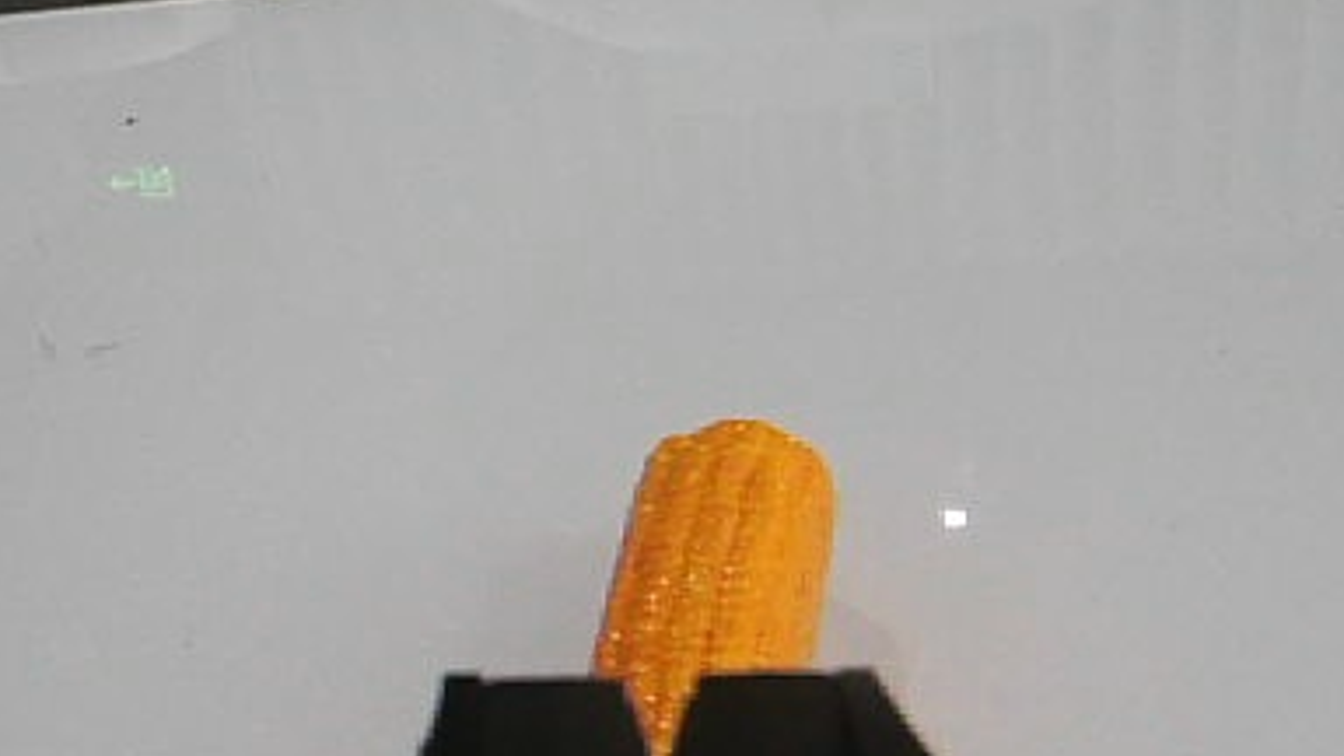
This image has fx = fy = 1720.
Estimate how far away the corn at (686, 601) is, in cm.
36.3
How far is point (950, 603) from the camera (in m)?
0.396
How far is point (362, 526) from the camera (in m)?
0.454
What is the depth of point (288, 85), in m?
0.768
